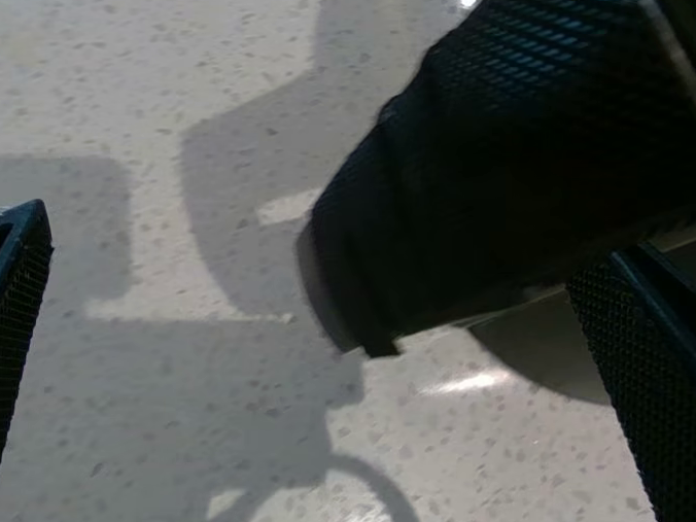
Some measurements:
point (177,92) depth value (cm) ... 24.6
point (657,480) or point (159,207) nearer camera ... point (657,480)
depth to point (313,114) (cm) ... 25.4
